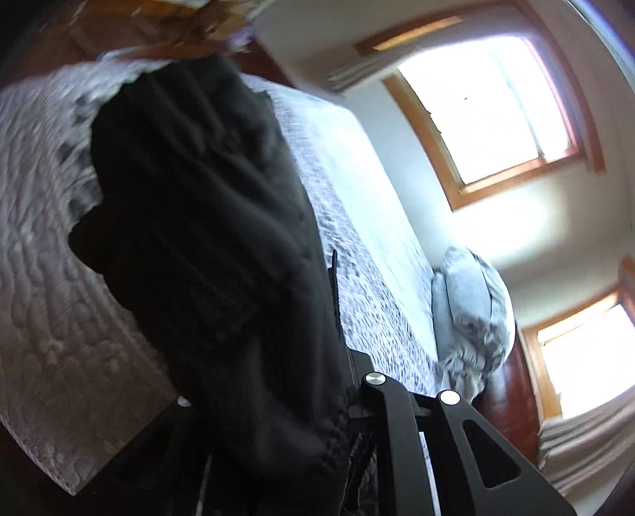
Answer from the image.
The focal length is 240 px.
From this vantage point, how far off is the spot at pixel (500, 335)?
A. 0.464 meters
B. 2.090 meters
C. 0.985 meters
C
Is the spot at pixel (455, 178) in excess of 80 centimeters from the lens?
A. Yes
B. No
A
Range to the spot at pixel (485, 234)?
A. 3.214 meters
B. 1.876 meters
B
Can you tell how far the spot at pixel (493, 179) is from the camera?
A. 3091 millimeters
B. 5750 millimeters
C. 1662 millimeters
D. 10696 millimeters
C
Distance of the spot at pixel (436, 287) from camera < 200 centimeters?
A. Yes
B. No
A
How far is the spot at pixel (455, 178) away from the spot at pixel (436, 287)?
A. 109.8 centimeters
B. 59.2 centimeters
A
